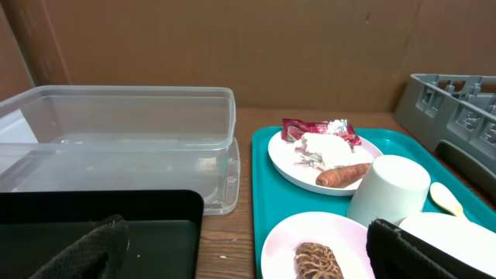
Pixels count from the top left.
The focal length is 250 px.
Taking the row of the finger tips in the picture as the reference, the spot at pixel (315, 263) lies below it.
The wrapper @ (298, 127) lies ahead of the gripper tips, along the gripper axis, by 13.2 in.
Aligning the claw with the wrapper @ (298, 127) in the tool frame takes 3.4 in right and 4.0 in down.
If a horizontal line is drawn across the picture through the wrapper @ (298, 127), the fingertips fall below it.
